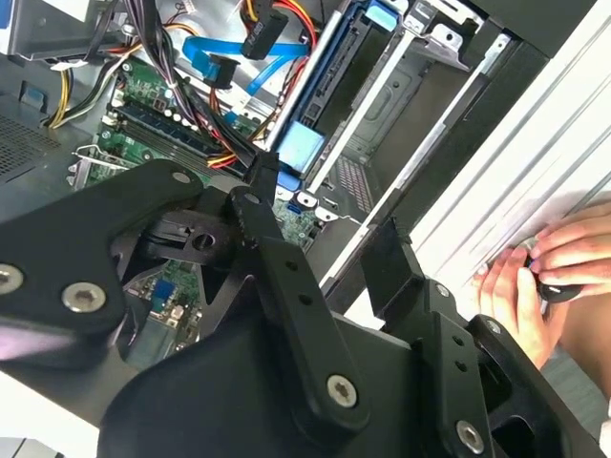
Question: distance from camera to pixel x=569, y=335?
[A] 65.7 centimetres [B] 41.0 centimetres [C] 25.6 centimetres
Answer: [A] 65.7 centimetres

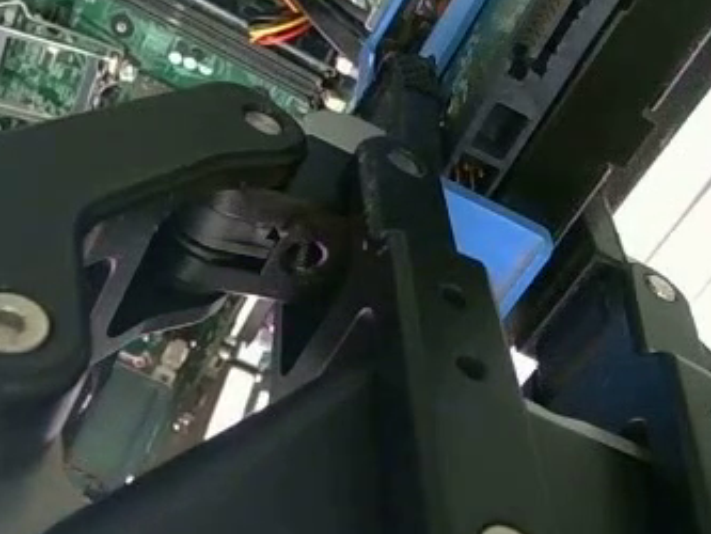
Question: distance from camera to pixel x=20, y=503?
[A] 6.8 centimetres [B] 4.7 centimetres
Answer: [A] 6.8 centimetres

